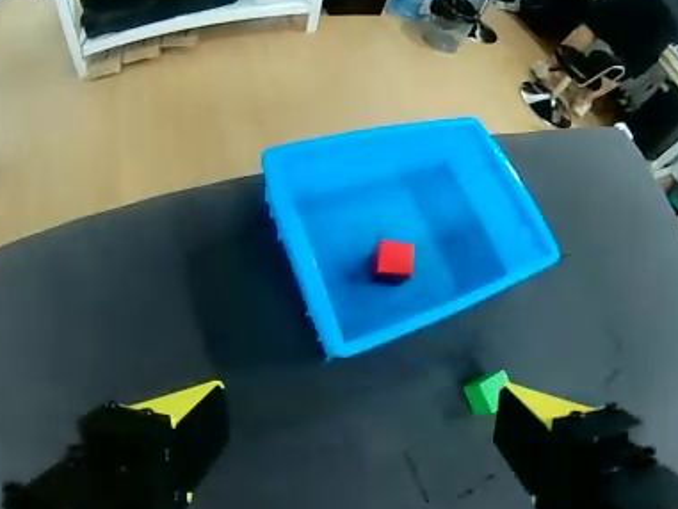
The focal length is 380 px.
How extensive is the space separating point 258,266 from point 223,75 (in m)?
1.35

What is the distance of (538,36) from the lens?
2.12 metres

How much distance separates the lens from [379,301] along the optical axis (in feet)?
1.06

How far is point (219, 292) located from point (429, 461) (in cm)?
22.7

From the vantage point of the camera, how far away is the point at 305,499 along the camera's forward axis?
24.4cm

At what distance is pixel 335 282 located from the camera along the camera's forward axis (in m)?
0.32

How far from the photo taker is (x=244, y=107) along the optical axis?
1.32 metres

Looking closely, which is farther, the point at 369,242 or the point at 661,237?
the point at 661,237

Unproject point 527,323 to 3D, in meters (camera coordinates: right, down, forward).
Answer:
(0.193, 0.071, 0.346)

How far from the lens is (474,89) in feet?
5.40

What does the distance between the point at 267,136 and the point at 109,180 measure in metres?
0.59

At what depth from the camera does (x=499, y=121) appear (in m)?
1.59

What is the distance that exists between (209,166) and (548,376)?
1.17 metres

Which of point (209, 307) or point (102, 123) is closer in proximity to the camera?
point (209, 307)

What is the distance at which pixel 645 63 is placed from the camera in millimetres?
1148

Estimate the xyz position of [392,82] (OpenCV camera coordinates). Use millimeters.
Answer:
(230, -764, 1531)

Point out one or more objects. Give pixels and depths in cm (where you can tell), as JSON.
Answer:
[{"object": "green cube", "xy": [486, 390], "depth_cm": 28.0}, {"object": "box", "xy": [379, 324]}, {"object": "red cube", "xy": [392, 260], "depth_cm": 30.6}]

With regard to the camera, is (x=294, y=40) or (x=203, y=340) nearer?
(x=203, y=340)
